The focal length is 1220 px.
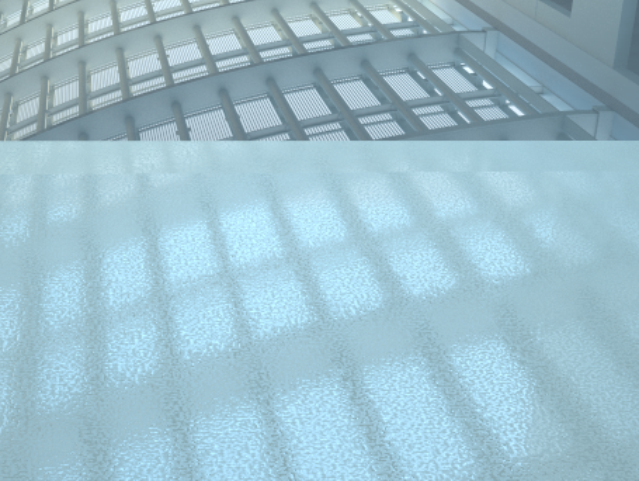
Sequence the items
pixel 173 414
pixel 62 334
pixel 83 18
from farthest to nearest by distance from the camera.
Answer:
pixel 83 18, pixel 62 334, pixel 173 414

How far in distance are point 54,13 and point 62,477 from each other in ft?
18.0

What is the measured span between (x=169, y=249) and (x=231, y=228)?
0.29m

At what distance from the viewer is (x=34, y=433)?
2866mm

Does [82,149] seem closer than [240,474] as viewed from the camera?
No

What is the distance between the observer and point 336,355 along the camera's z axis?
334 centimetres

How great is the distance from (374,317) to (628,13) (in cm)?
585

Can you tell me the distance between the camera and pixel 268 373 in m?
3.22

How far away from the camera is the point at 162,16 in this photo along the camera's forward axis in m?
7.84

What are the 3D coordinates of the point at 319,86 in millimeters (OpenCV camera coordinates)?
(2, -766, 6364)

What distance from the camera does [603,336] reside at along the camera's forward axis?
3.54 metres

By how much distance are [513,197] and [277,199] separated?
90 centimetres

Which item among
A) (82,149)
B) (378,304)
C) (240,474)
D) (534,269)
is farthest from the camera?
(82,149)

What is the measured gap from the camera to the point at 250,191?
182 inches

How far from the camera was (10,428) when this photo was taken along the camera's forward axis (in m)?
2.89

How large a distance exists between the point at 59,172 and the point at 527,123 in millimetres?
2293

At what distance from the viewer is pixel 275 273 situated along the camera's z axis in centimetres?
387

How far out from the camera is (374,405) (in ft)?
10.1

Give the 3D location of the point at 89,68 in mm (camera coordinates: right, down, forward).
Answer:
(-1181, -868, 6477)

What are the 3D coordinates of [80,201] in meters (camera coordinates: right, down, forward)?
(-0.85, -0.13, 4.41)

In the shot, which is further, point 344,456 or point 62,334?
point 62,334

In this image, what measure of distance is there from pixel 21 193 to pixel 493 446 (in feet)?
7.40

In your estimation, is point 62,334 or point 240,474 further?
point 62,334
